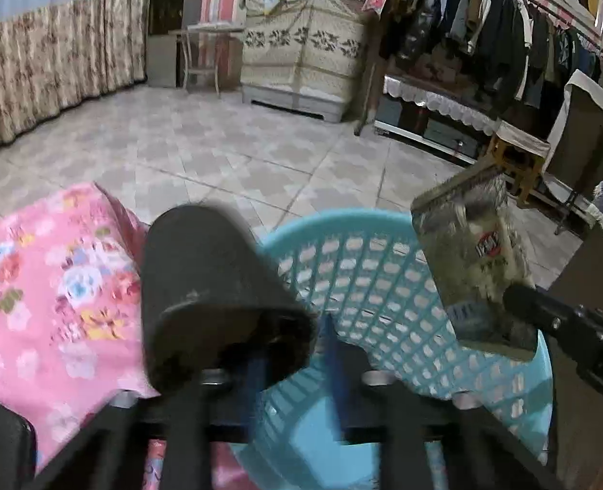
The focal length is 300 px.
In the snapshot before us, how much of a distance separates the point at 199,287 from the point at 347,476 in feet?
1.069

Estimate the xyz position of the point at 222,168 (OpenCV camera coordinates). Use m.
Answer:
(-0.337, -0.326, 1.214)

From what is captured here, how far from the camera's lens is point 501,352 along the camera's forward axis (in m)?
0.151

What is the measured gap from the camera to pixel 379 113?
1.754 m

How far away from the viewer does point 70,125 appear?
147.9 cm

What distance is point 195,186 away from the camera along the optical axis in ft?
3.590

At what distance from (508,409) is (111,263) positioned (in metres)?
0.340

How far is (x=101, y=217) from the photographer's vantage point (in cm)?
23.3

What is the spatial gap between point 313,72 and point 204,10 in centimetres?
135.7

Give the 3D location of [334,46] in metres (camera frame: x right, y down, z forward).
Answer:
(0.201, -1.185, 1.493)

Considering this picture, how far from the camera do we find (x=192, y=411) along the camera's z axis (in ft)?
0.202

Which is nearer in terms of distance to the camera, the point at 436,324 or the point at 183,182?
the point at 436,324

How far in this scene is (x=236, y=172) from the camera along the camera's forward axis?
1210mm

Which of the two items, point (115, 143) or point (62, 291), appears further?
point (115, 143)

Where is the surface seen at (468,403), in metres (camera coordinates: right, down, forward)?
(0.045, 0.043, 0.063)

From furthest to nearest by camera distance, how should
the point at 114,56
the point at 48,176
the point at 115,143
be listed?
the point at 114,56 > the point at 115,143 > the point at 48,176

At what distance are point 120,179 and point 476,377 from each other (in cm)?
132.0

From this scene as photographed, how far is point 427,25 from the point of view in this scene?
1.172 m

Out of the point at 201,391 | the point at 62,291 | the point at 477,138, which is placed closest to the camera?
the point at 201,391

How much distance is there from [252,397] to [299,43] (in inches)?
76.06

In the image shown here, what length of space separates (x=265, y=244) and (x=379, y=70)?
196.7 centimetres

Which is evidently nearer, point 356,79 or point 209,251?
point 209,251

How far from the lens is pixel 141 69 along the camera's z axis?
210.0cm
